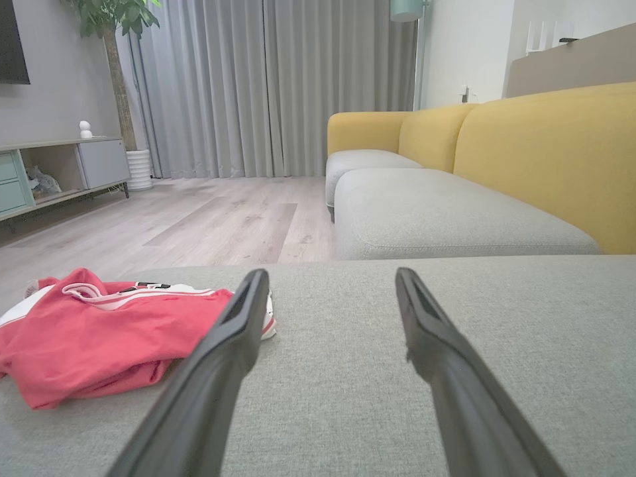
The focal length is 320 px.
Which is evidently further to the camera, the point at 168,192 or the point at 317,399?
the point at 168,192

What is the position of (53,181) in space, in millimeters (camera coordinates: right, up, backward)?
(-1778, 386, -2209)

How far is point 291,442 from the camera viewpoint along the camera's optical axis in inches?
8.12

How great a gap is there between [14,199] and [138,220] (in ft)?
2.008

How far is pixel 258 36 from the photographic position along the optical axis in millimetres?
3355

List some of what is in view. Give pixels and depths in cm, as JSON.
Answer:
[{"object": "backrest", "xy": [601, 165], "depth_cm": 73.1}]

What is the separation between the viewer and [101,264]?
1459 millimetres

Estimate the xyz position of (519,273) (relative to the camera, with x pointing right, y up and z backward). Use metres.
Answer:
(0.268, -0.046, -0.417)

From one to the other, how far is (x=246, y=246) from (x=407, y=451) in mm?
1517

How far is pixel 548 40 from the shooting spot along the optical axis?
159.1 cm

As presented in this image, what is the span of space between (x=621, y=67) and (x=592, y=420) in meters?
1.336

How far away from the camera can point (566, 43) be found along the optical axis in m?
1.263

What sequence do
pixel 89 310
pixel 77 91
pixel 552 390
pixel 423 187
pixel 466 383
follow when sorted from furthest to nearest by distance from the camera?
pixel 77 91, pixel 423 187, pixel 89 310, pixel 552 390, pixel 466 383

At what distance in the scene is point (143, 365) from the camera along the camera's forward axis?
9.87 inches

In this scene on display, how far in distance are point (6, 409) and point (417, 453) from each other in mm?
317

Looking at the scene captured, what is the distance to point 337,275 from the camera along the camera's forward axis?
0.442m

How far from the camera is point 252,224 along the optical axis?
6.589 feet

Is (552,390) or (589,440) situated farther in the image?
(552,390)
